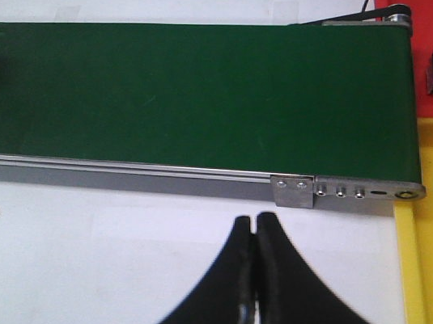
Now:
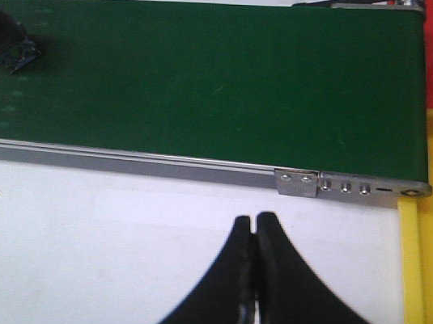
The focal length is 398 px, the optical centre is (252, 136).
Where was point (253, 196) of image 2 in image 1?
[251, 209]
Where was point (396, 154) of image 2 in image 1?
[389, 157]
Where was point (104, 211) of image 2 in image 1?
[102, 227]
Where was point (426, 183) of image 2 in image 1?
[419, 183]
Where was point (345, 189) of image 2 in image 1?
[340, 193]
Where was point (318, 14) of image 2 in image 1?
[309, 30]
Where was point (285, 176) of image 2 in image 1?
[281, 182]
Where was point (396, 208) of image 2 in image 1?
[392, 215]
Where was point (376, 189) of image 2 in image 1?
[371, 192]
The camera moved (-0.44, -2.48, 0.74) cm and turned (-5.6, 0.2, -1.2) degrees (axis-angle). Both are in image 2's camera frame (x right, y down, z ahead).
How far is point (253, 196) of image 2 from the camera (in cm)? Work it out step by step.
Match in image 1: (251, 209)
Lens distortion: small
With the camera's turn undone = (251, 209) rotated by (5.6, -0.2, 1.2) degrees = (249, 169)
Shift in y = 169 − 196 = -27 px
Pixels from centre = 169 − 136 = 33 px
Depth = (focal length × move down − pixels from centre × move ahead) ÷ shift = (398 × (-2.48) − 33 × 0.74) ÷ (-27) = (-987.04 − 24.42) ÷ (-27) = -1011.46 ÷ (-27) = 37.5 cm
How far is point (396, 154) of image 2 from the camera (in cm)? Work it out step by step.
Match in image 1: (389, 157)
Lens distortion: small
With the camera's turn undone = (389, 157) rotated by (5.6, -0.2, 1.2) degrees = (387, 121)
Shift in y = 121 − 154 = -33 px
Pixels from centre = 121 − 136 = -15 px
Depth = (focal length × move down − pixels from centre × move ahead) ÷ shift = (398 × (-2.48) − (-15) × 0.74) ÷ (-33) = (-987.04 − (-11.1)) ÷ (-33) = -975.94 ÷ (-33) = 29.6 cm
